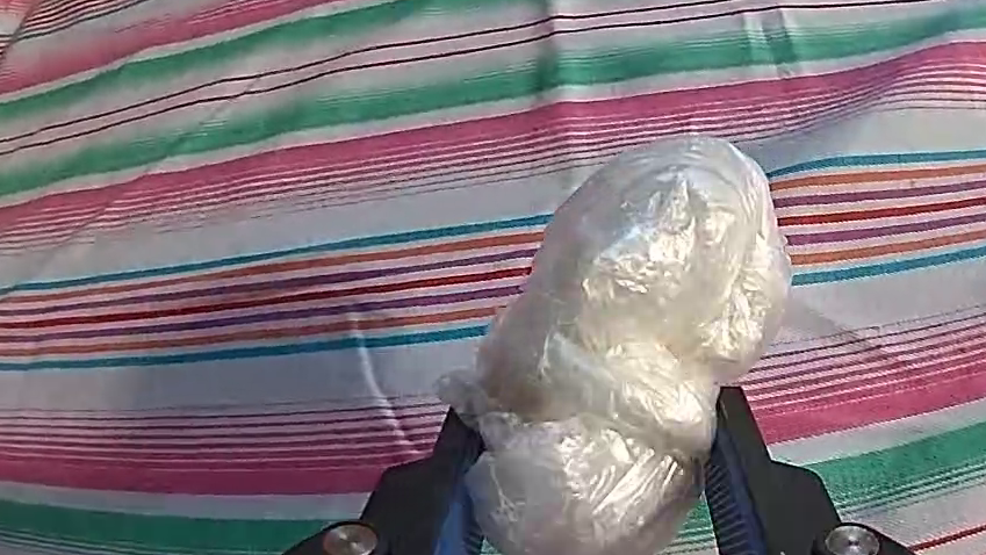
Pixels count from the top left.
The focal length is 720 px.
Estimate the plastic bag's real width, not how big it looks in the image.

3.5 cm.

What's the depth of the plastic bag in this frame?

10.4 cm.

